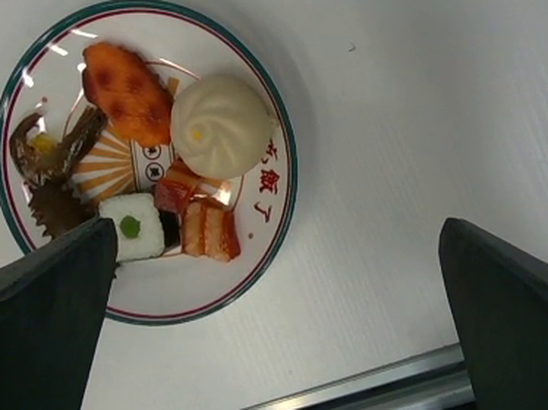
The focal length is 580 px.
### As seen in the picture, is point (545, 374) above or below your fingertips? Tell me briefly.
In the picture, point (545, 374) is below the fingertips.

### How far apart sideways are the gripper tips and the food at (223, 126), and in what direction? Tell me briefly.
Maybe 3.0 cm to the left.

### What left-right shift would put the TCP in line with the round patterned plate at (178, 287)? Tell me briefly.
Roughly 6.4 cm to the left.

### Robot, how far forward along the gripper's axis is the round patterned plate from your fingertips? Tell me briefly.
Roughly 9.0 cm.

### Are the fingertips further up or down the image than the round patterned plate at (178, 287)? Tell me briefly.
In the image, the fingertips appear further up.

